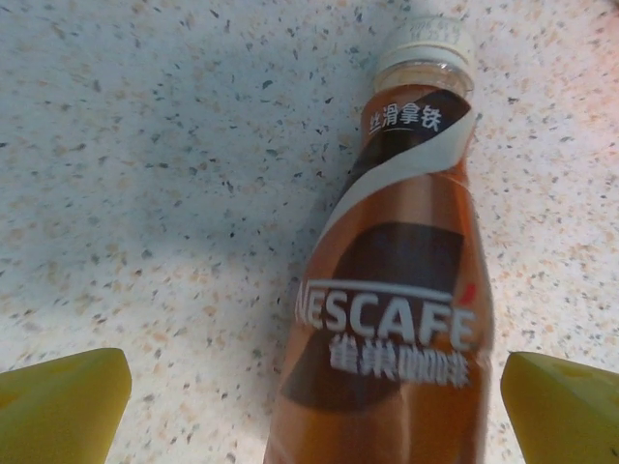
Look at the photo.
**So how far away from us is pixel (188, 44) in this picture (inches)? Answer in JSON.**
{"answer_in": 5.3}

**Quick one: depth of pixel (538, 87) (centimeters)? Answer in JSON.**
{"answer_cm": 15.8}

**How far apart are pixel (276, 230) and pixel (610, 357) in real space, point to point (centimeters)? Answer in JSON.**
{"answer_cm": 15.4}

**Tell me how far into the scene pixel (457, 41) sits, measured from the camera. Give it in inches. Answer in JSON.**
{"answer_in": 4.7}

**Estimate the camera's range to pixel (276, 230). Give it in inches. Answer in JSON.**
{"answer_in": 5.4}

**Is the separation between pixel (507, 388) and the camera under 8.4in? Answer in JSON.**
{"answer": true}

